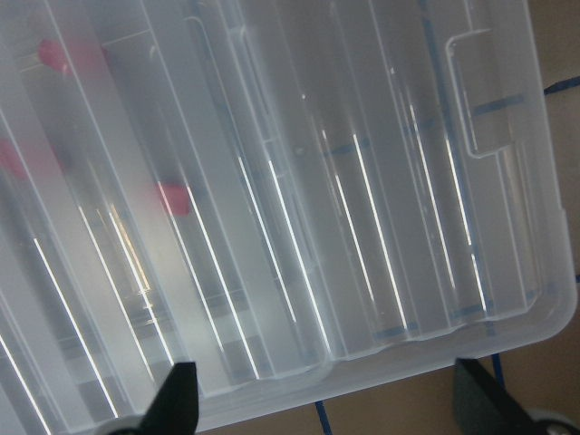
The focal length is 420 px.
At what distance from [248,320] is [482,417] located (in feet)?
0.81

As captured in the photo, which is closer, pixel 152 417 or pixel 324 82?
pixel 152 417

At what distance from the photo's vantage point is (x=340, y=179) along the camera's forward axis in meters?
0.32

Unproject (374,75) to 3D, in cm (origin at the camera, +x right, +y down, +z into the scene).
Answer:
(5.7, -9.9, 29.9)

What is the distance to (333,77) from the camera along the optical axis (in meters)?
0.30

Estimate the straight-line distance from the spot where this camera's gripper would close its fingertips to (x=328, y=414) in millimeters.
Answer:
449

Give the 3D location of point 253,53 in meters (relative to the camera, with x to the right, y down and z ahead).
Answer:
(-0.030, -0.115, 0.299)

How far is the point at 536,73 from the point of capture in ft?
0.98

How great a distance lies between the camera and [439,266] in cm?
33.2

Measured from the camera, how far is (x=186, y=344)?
355mm

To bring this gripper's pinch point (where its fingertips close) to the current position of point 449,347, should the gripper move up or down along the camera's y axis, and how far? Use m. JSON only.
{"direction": "down", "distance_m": 0.047}

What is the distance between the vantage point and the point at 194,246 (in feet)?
1.10

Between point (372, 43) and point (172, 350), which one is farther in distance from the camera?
point (172, 350)

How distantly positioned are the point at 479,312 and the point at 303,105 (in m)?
0.22

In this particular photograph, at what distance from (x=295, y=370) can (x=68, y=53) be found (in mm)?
304

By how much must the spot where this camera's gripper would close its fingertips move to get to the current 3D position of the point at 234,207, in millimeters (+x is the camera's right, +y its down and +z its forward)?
(-59, -66, 168)

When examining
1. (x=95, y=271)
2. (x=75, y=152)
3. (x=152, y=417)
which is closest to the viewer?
(x=152, y=417)

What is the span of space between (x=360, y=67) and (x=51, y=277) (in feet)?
0.97

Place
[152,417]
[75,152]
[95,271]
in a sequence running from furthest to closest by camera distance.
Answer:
[95,271] > [75,152] > [152,417]

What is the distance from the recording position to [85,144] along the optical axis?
31.9 cm

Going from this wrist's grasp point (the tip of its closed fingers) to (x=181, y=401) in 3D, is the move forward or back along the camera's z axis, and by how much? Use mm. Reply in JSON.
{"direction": "back", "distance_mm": 35}

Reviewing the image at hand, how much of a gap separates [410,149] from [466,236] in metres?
0.08

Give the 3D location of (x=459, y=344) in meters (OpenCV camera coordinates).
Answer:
(0.132, 0.105, 0.337)

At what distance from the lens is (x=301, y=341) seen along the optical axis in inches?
13.76

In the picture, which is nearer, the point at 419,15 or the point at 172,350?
the point at 419,15

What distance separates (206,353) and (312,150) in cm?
19.3

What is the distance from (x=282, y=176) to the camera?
31.7cm
